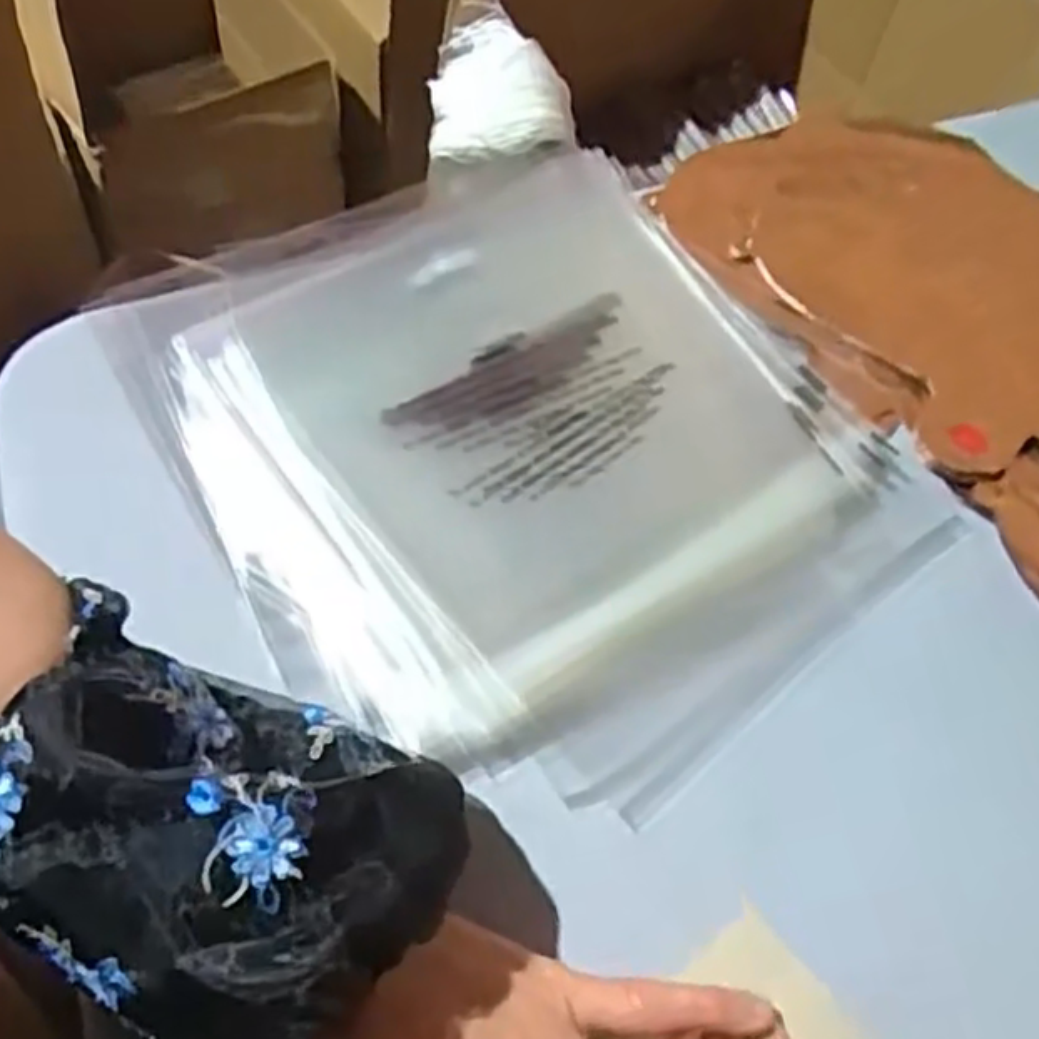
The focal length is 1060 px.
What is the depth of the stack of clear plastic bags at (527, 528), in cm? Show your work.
Opposite edges: (215, 260), (684, 779)
True span ≈ 29.7 cm
Span in the image = √((684 - 215)² + (779 - 260)²) = 700 px
Distance = focal length × true span / span in the image = 1060 × 29.7 / 700 = 45.0 cm
